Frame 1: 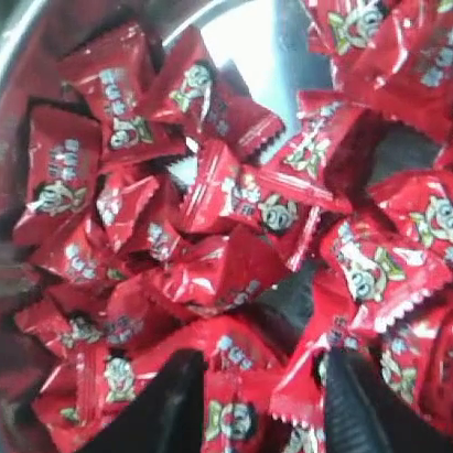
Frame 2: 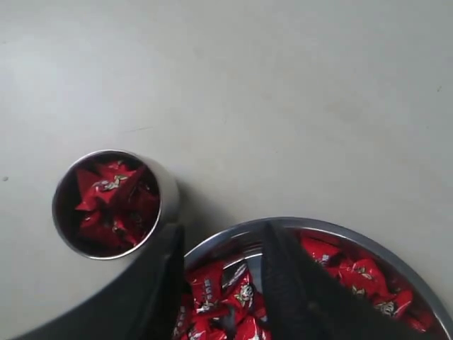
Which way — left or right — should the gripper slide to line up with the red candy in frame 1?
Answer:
left
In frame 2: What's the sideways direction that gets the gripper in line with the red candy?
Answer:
right
